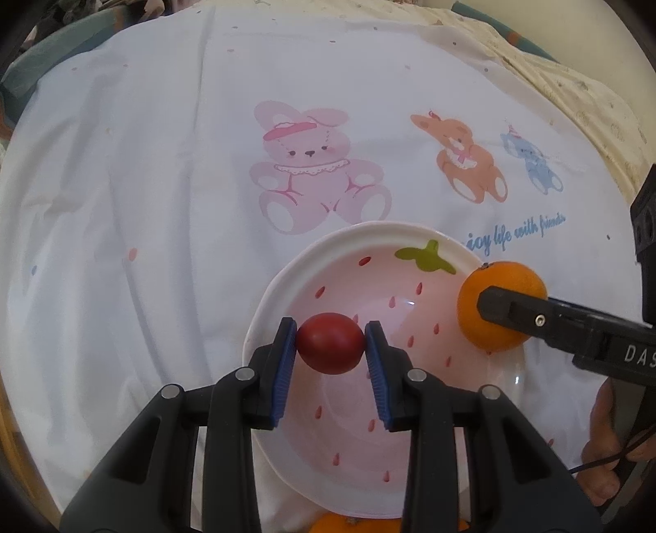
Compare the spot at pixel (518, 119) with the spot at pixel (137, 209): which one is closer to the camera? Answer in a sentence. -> Between the spot at pixel (137, 209) and the spot at pixel (518, 119), the nearer to the camera turns out to be the spot at pixel (137, 209).
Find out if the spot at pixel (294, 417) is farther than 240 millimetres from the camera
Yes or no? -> No.
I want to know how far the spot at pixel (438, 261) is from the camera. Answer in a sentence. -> The camera's distance to the spot at pixel (438, 261) comes out to 180 millimetres.
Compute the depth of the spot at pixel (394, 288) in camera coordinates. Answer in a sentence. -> By my estimate, the spot at pixel (394, 288) is 176 millimetres from the camera.
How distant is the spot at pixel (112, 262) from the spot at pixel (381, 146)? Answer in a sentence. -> The distance from the spot at pixel (381, 146) to the spot at pixel (112, 262) is 250 millimetres.
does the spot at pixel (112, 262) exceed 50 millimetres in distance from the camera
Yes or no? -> Yes.
